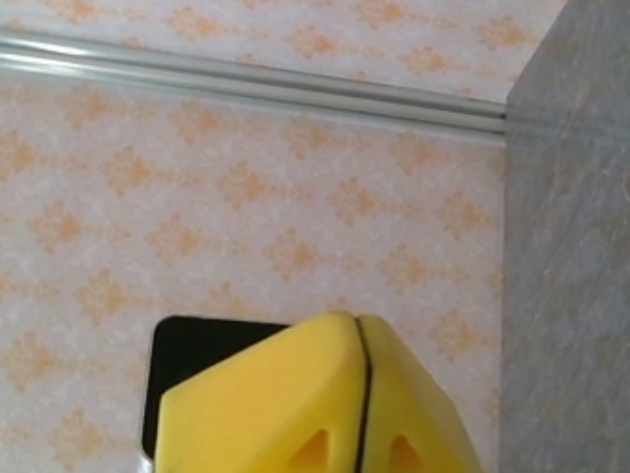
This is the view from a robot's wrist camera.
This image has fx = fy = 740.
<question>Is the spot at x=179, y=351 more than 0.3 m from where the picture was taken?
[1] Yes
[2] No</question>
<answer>2</answer>
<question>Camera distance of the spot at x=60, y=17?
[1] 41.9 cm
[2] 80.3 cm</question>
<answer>2</answer>
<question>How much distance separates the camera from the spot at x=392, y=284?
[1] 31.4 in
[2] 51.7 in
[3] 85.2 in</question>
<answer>1</answer>
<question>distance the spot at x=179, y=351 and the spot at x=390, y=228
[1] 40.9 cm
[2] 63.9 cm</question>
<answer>2</answer>
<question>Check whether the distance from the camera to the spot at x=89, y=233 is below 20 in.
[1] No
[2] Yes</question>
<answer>1</answer>
